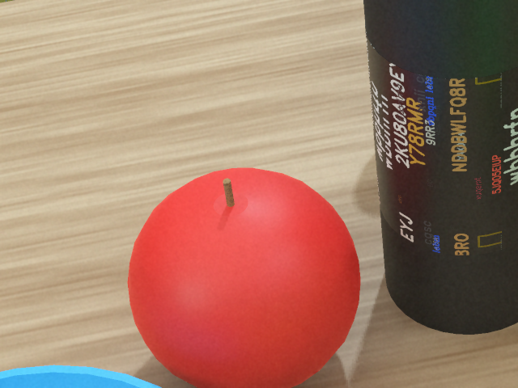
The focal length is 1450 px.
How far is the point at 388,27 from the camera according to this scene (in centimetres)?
43.3

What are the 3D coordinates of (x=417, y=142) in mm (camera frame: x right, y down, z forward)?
(50, -16, 455)

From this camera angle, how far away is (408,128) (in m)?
0.45

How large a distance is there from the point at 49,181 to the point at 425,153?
0.644ft

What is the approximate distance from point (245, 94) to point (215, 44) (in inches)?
1.59

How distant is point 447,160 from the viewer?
45.5 cm

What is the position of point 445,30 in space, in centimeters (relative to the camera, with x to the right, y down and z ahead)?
(5.4, -4.8, 42.1)

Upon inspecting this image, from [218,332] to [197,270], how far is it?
2.1 cm

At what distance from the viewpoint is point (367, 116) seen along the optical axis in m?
0.60

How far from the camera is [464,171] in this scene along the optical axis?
45.7 centimetres

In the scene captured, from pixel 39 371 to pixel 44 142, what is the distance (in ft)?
0.54

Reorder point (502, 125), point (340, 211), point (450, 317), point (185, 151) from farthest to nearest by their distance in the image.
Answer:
1. point (185, 151)
2. point (340, 211)
3. point (450, 317)
4. point (502, 125)

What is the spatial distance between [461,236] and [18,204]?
0.652ft

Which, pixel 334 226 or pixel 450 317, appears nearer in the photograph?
pixel 334 226

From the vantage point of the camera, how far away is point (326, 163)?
0.58 m

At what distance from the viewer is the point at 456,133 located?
1.466ft

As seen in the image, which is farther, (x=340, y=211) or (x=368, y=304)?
(x=340, y=211)

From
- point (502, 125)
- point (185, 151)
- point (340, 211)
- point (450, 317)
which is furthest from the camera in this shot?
point (185, 151)

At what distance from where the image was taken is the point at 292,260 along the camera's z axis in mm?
456

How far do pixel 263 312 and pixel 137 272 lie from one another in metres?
0.05

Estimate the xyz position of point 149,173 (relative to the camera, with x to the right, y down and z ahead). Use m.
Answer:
(-0.045, -0.008, 0.592)

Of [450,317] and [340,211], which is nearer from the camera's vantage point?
[450,317]

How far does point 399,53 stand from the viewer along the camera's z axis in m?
0.44
